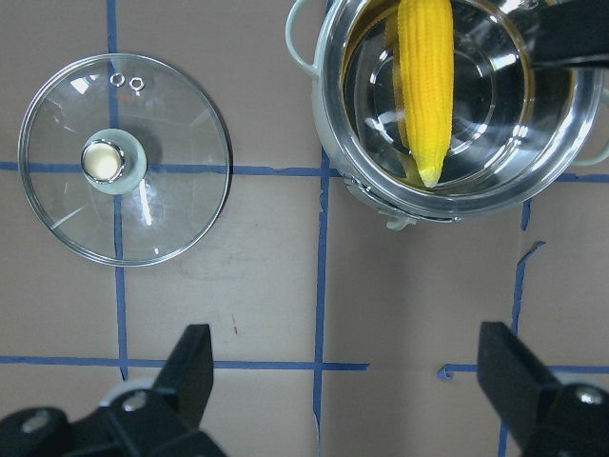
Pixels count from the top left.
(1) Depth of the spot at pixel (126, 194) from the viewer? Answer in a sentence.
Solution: The camera is 20.1 inches from the spot at pixel (126, 194).
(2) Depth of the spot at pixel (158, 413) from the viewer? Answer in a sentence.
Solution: The camera is 3.7 inches from the spot at pixel (158, 413).
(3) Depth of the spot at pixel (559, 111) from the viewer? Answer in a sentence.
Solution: The camera is 15.5 inches from the spot at pixel (559, 111).
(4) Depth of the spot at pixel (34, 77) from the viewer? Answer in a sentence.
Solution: The camera is 19.3 inches from the spot at pixel (34, 77).
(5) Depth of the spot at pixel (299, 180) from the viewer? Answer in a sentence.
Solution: The camera is 20.1 inches from the spot at pixel (299, 180).
